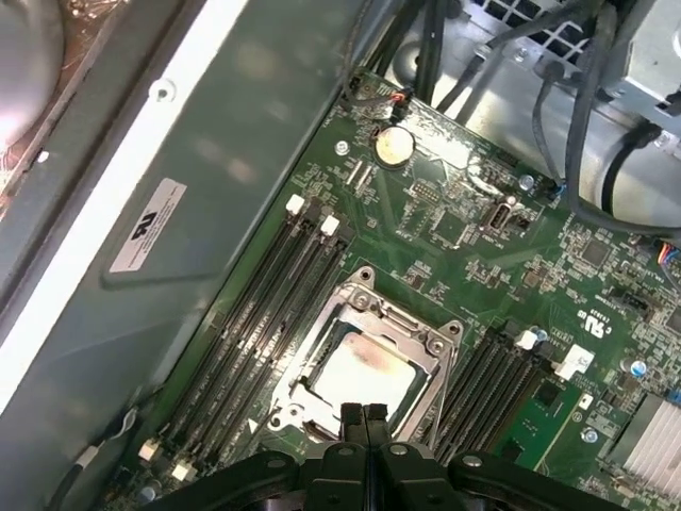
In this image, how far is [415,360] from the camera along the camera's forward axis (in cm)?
22.0

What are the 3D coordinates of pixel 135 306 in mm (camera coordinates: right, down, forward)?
(-69, 16, 142)

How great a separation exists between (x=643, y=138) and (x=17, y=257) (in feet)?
0.919

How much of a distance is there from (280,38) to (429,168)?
12.4cm

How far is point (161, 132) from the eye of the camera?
3.18 inches

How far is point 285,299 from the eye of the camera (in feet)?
0.742

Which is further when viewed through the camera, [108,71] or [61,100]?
[61,100]

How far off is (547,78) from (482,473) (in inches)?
8.76

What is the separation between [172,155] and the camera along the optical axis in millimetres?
109

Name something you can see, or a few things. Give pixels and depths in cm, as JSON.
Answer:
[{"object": "silver cpu cover", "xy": [415, 323], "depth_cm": 22.1}, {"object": "silvery-grey cpu", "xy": [355, 376], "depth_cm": 22.0}, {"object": "board", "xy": [479, 228], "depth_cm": 22.7}]

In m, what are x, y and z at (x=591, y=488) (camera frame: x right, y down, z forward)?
(0.137, 0.123, 0.226)

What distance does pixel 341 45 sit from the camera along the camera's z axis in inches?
7.42

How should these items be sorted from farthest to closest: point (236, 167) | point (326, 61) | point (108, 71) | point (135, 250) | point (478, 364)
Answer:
point (478, 364) > point (326, 61) > point (236, 167) > point (135, 250) > point (108, 71)

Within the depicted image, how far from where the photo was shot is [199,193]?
0.138 meters

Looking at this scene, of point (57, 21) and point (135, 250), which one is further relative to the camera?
point (57, 21)

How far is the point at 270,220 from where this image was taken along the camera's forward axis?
228 millimetres

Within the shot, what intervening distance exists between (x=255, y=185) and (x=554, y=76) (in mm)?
181

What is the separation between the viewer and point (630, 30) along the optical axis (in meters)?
0.149
